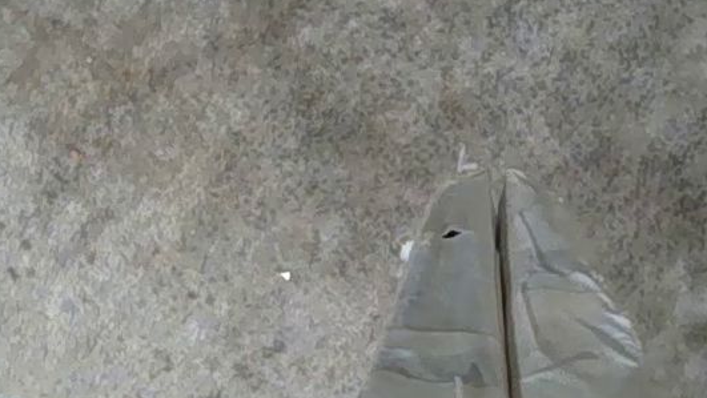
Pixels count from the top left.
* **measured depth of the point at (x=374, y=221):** 53 centimetres
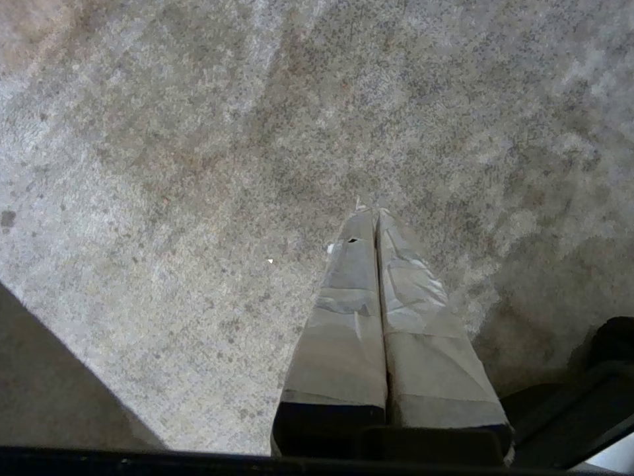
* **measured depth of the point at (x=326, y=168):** 52 centimetres
